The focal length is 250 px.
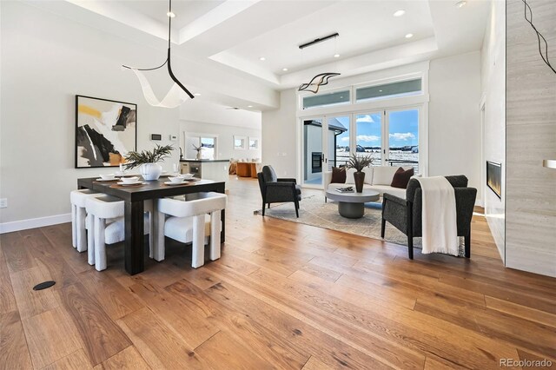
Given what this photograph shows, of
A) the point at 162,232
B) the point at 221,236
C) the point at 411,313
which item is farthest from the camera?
the point at 221,236

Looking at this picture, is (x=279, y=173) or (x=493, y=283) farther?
(x=279, y=173)

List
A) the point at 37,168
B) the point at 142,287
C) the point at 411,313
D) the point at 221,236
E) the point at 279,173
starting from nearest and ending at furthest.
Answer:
1. the point at 411,313
2. the point at 142,287
3. the point at 221,236
4. the point at 37,168
5. the point at 279,173

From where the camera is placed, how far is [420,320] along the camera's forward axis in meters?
1.61

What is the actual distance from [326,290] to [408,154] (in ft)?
17.6

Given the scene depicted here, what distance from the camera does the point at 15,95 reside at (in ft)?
11.3

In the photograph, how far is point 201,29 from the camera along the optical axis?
4230 millimetres

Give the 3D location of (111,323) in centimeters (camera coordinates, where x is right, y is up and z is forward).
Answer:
(-104, -87, 156)

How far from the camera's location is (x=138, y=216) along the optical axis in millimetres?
2223

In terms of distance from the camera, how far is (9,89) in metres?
3.39

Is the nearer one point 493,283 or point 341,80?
point 493,283

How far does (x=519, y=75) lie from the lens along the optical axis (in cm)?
227

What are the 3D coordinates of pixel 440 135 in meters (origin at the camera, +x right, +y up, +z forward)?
(3.71, 1.12, 5.68)

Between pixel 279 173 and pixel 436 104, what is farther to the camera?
pixel 279 173

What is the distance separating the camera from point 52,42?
372 centimetres

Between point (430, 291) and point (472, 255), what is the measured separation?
112 cm

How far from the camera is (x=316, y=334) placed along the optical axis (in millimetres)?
1482

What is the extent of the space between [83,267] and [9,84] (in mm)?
2978

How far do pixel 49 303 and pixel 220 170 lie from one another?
5255 mm

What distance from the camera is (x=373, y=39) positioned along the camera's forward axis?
17.2ft

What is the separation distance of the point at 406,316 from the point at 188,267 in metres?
1.86

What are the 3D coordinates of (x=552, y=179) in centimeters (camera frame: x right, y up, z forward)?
(236, 5, 214)

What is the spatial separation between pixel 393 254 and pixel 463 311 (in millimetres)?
988
